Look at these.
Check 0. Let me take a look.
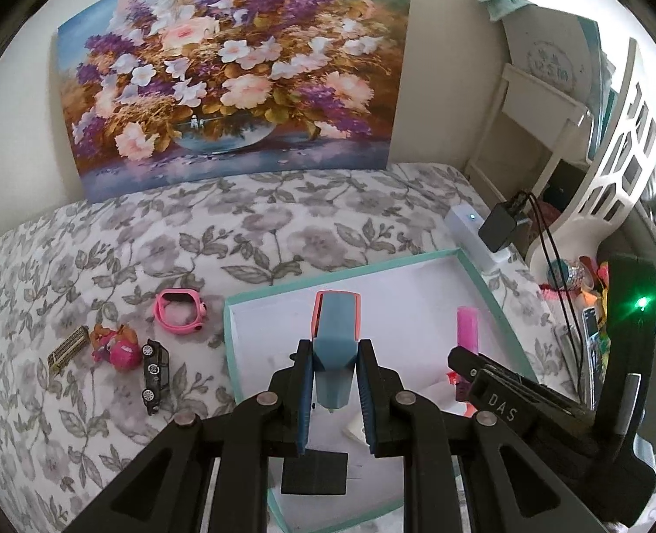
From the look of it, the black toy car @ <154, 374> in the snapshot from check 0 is 193 millimetres from the camera.
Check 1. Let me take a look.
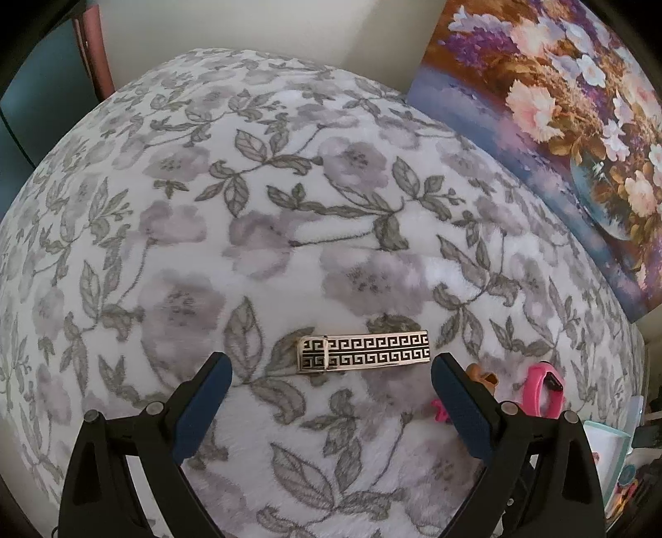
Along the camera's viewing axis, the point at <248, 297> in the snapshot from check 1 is 155 millimetres out.
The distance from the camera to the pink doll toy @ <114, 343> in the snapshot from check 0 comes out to 196 millimetres.
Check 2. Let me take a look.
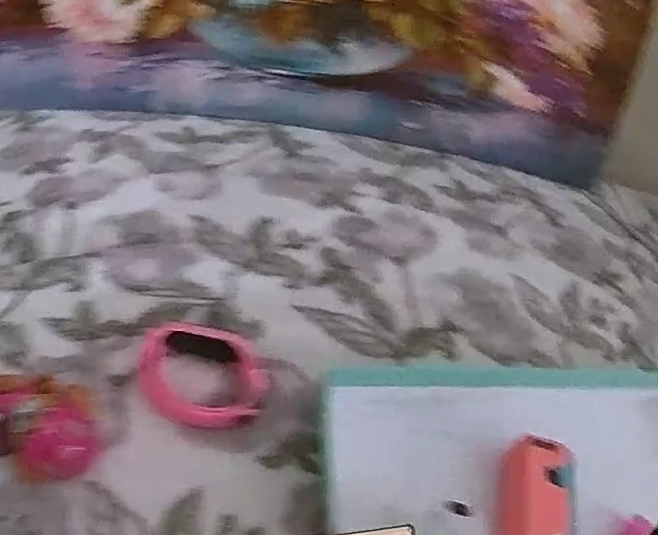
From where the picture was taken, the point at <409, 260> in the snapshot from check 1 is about 178 millimetres away.
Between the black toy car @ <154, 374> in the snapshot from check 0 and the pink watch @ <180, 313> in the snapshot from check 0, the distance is 82 millimetres.
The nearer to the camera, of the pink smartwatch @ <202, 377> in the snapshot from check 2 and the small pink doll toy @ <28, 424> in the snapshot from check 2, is the small pink doll toy.
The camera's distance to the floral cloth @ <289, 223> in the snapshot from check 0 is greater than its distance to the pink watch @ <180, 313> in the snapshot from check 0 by 96 millimetres.
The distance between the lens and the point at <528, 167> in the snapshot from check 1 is 231 millimetres.
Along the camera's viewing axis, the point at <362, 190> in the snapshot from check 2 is 418 millimetres out.
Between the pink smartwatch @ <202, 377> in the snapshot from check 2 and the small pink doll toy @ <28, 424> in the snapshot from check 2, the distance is 94 millimetres.
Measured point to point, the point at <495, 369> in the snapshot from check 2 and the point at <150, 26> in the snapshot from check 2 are 348 millimetres apart.
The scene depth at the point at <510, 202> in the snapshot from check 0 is 282 millimetres.
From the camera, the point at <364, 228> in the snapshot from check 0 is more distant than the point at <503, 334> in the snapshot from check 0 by 100 millimetres.
